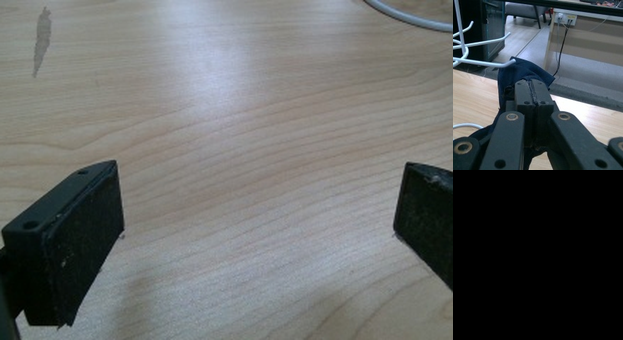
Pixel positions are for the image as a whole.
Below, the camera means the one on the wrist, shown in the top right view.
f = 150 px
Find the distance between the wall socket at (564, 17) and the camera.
4.2 ft.
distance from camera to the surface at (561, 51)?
4.8 ft.
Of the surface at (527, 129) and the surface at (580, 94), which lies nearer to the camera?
The surface at (527, 129).
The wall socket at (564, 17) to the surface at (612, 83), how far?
3.1 ft.
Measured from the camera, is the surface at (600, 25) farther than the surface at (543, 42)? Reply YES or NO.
NO.
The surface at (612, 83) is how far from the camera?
5.9 ft.
